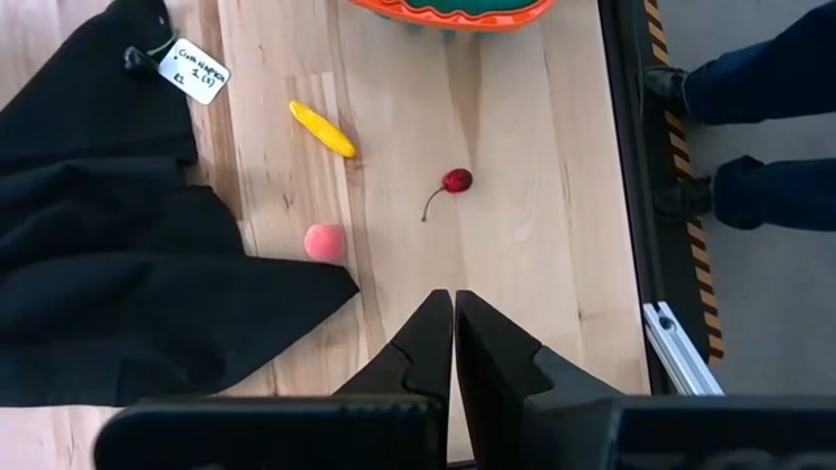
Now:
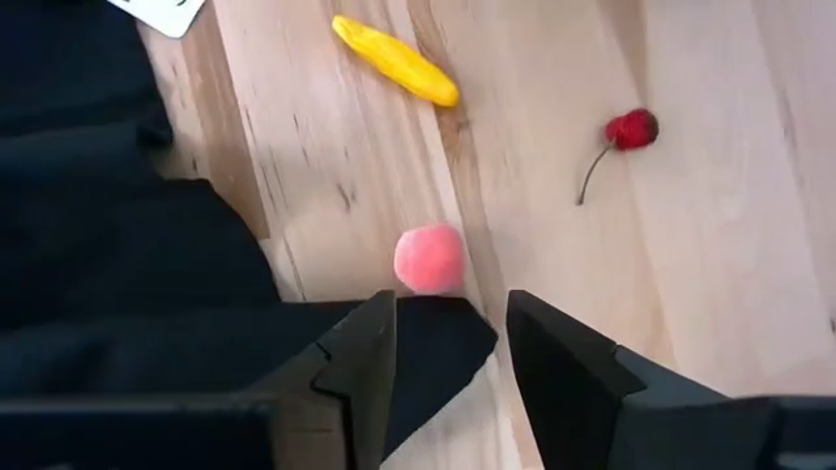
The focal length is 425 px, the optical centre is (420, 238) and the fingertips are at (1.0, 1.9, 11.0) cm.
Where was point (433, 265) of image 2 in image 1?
[326, 245]
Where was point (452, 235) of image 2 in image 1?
[340, 230]
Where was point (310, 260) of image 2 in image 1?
[263, 235]
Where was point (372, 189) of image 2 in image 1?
[303, 199]
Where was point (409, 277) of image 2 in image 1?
[311, 250]
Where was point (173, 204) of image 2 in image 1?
[192, 197]
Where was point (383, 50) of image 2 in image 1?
[316, 123]
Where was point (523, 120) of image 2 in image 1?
[395, 168]
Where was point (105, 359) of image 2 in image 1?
[150, 271]
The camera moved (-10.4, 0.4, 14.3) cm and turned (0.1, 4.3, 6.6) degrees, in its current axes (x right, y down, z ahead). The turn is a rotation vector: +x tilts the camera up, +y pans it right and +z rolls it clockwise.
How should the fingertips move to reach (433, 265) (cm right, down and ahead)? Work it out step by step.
Same point in image 1: (326, 245)
Lens distortion: small
With the camera's turn undone = (326, 245) rotated by (-0.1, -4.3, -6.6) degrees = (293, 259)
Parallax in x = 293 - 433 = -140 px
Pixels from centre = 293 - 420 = -127 px
Depth = (focal length * move right - pixels from centre * move ahead) / parallax = (425 * (-10.4) - (-127) * 14.3) / (-140) = (-4420 - (-1816.1)) / (-140) = -2603.9 / (-140) = 18.6 cm
Right of the camera = (x - centre x) * depth / focal length = (433 - 420) * 18.6 / 425 = 0.6 cm
Down from the camera = (y - centre y) * depth / focal length = (265 - 238) * 18.6 / 425 = 1.2 cm
Offset = (right, down, depth) - fingertips = (0.6, 1.2, 18.6) - (1.0, 1.9, 11.0) = (-0.4, -0.7, 7.6) cm
Between the fingers? no
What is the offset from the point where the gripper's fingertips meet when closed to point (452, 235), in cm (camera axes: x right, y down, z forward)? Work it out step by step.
Same point in image 1: (340, 230)
Lens distortion: small
With the camera's turn undone = (340, 230) rotated by (-0.1, -4.3, -6.6) degrees = (306, 242)
Parallax in x = 306 - 452 = -146 px
Pixels from centre = 306 - 420 = -114 px
Depth = (focal length * move right - pixels from centre * move ahead) / parallax = (425 * (-10.4) - (-114) * 14.3) / (-146) = (-4420 - (-1630.2)) / (-146) = -2789.8 / (-146) = 19.1 cm
Right of the camera = (x - centre x) * depth / focal length = (452 - 420) * 19.1 / 425 = 1.4 cm
Down from the camera = (y - centre y) * depth / focal length = (235 - 238) * 19.1 / 425 = -0.1 cm
Offset = (right, down, depth) - fingertips = (1.4, -0.1, 19.1) - (1.0, 1.9, 11.0) = (0.4, -2.0, 8.1) cm
Between the fingers? no
